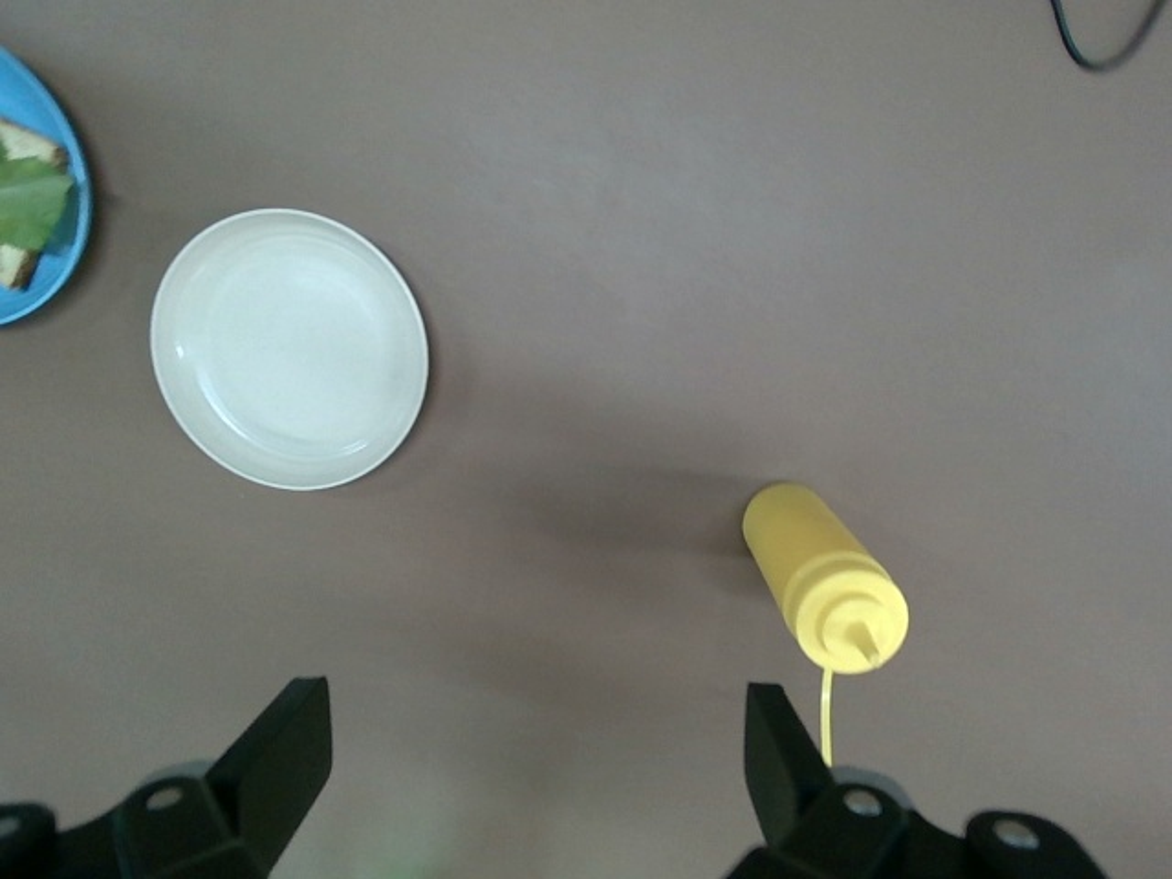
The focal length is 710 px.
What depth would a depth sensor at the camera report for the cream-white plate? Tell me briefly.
It's about 516 mm away.
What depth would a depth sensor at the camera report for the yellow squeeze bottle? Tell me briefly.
It's about 377 mm away.
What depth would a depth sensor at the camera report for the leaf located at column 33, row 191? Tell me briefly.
It's about 483 mm away.
